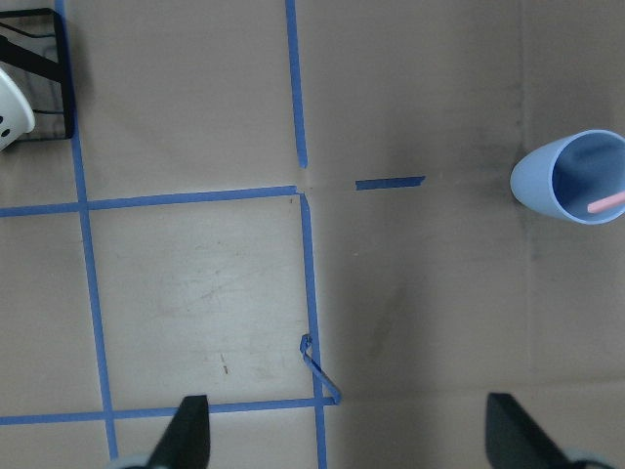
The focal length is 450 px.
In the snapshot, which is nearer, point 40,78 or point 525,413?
point 525,413

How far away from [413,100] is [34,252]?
0.442 metres

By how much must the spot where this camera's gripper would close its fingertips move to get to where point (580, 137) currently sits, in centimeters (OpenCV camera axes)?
(21.2, -14.0, 22.2)

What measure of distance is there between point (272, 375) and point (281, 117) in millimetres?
284

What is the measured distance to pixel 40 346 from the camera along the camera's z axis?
0.508m

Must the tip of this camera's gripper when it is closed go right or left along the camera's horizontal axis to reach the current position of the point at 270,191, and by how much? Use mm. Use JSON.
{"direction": "left", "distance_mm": 62}

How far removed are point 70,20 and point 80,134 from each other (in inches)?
4.62

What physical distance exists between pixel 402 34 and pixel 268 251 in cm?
26.7

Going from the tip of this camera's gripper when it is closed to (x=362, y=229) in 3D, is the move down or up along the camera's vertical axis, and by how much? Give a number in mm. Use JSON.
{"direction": "up", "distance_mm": 64}

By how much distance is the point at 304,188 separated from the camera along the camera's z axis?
0.485 m

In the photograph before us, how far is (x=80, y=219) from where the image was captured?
19.34 inches

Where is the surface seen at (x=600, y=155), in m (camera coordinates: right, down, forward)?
(0.259, -0.071, 0.412)

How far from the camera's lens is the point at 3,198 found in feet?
1.606

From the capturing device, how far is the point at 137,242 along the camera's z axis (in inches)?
19.43

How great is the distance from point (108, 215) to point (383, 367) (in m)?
0.345

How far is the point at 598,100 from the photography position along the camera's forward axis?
1.545 feet

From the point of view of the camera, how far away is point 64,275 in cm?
49.8

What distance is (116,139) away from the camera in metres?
0.482

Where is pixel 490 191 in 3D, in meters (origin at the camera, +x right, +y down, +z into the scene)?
(0.186, -0.046, 0.482)

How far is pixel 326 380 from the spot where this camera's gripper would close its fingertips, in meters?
0.359

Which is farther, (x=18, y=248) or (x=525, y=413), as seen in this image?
(x=18, y=248)

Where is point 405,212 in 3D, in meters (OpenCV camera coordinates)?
(0.096, -0.023, 0.486)

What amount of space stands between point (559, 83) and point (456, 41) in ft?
0.381

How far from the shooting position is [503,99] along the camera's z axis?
0.472 metres

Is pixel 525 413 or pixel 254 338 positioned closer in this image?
pixel 525 413
